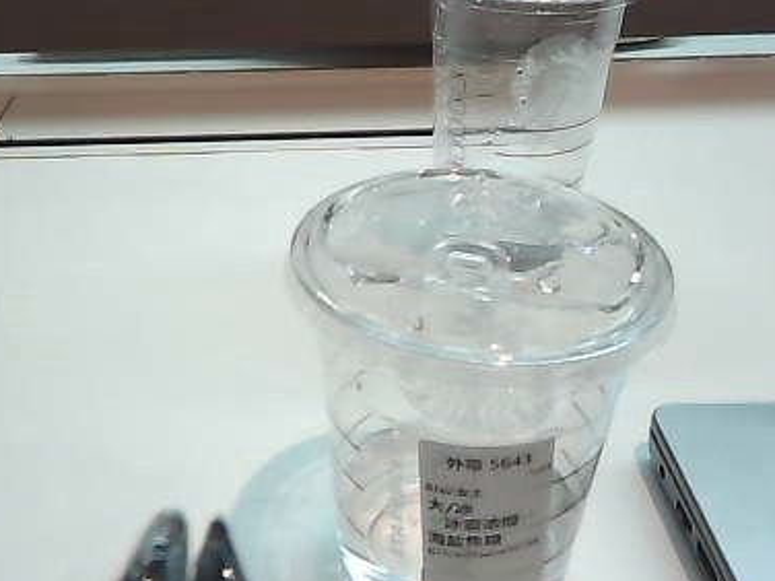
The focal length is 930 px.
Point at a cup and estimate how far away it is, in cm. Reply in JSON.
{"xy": [526, 9], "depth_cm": 38.0}
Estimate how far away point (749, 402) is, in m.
0.373
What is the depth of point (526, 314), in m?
0.211
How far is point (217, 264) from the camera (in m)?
0.473
